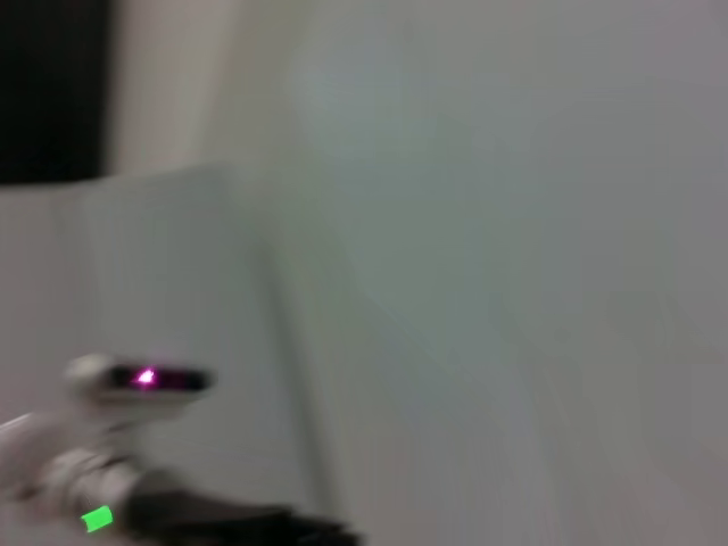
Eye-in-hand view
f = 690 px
Input: How much distance lies between the surface at [636, 69] and the surface at [476, 389], point to point, in m? Use a full sentence.
Output: The straight-line distance between the surface at [636, 69] and the surface at [476, 389] is 0.417m.
Input: How much distance lies between the surface at [228, 138] and the surface at [672, 379], point to point, in m? Use a full sentence.
Output: The straight-line distance between the surface at [228, 138] and the surface at [672, 379] is 1.248m.
Input: How much distance lies between the surface at [585, 316] and the surface at [390, 405], point to point, in m? Use a full sentence.
Output: The straight-line distance between the surface at [585, 316] and the surface at [390, 405] is 0.464m.
Input: What's the camera depth reading for the surface at [585, 316], in m? Use a full sentence.
Output: Along the camera's viewing axis, the surface at [585, 316] is 0.652m out.
